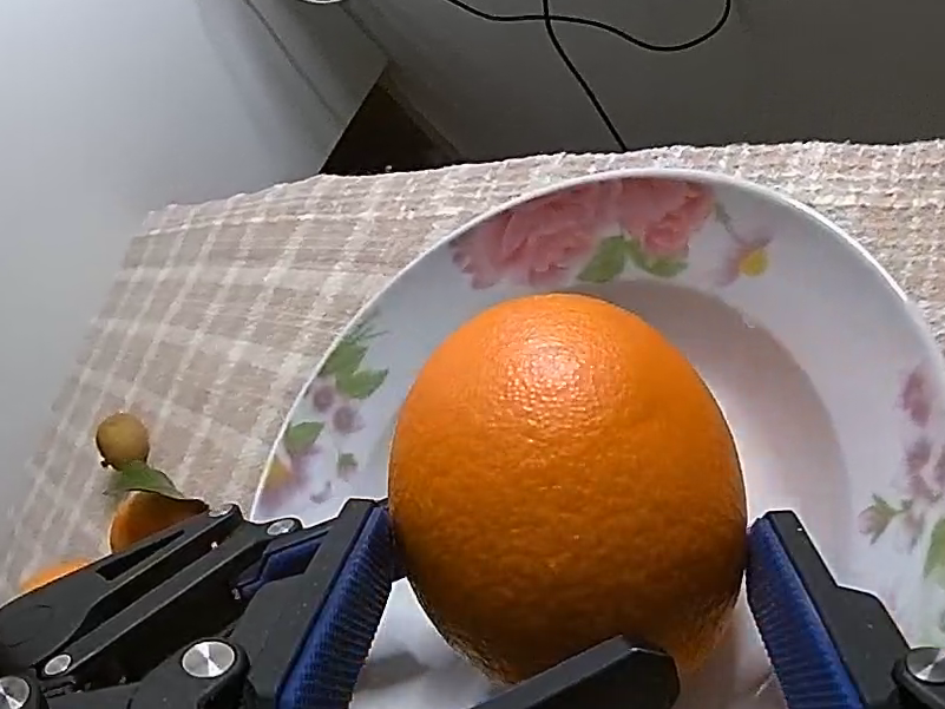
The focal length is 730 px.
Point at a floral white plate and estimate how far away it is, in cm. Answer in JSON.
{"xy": [835, 391], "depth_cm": 13.3}
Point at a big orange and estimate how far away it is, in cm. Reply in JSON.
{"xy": [566, 492], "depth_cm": 9.7}
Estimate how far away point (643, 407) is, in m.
0.103
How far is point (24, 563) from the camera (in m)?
0.340
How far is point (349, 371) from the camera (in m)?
0.201
